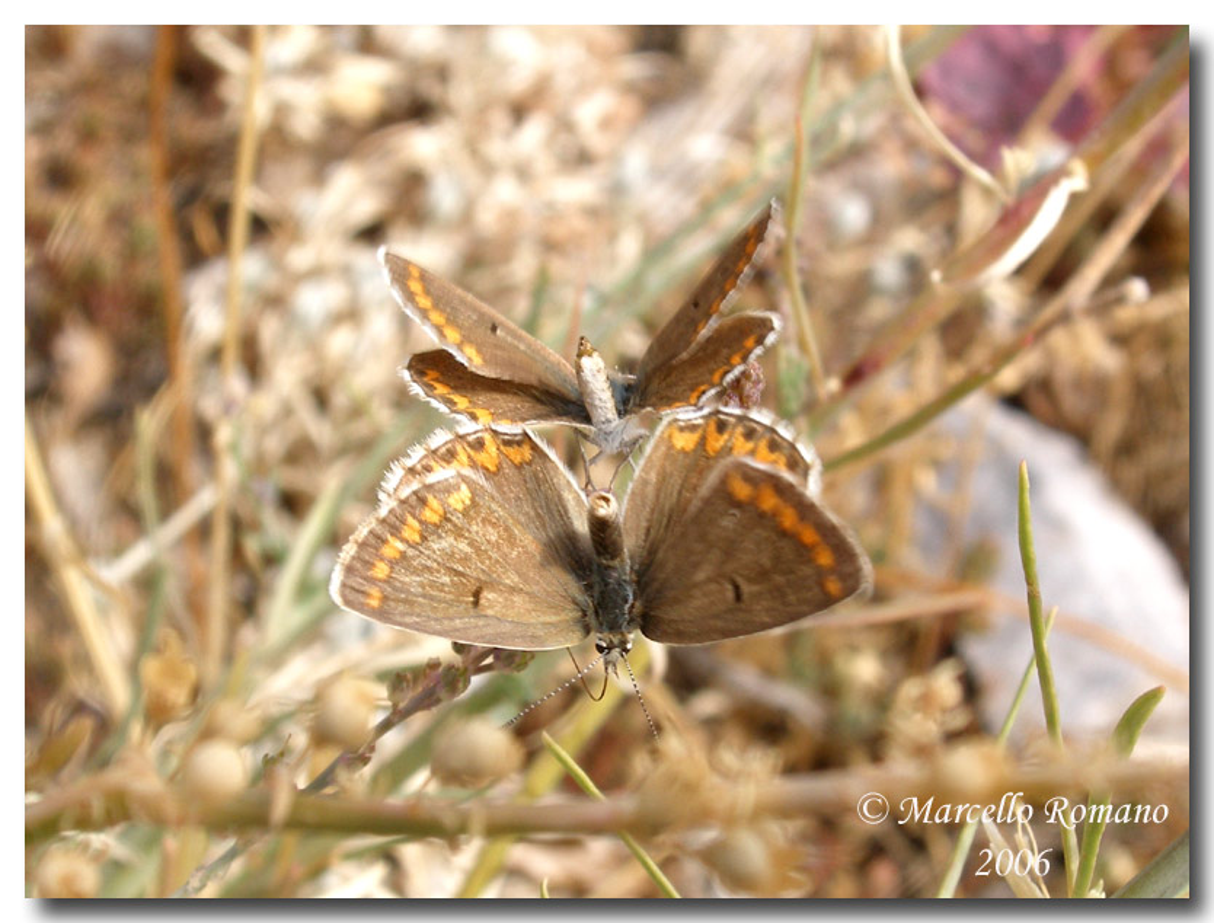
- the butterfly seen at column 597, row 548 depth from viewpoint: 8.2 cm
- the butterfly seen at column 597, row 548 tip-to-tip length: 2.3 cm
